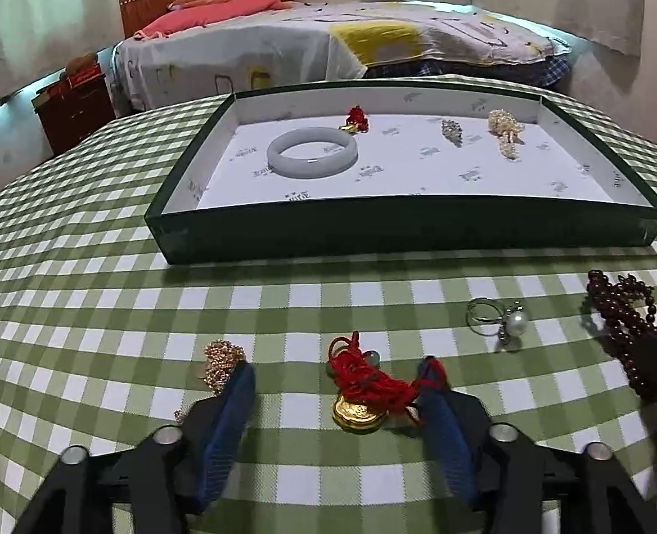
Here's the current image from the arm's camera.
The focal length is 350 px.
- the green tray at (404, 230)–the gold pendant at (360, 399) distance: 8.7 centimetres
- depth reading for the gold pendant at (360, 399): 11.5 centimetres
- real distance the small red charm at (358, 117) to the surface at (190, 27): 186.8 centimetres
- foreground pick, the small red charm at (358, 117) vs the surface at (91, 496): the surface at (91, 496)
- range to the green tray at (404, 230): 16.7 centimetres
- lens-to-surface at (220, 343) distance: 13.6 centimetres
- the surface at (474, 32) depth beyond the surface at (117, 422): 70.2 centimetres
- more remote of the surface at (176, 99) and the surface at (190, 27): the surface at (190, 27)
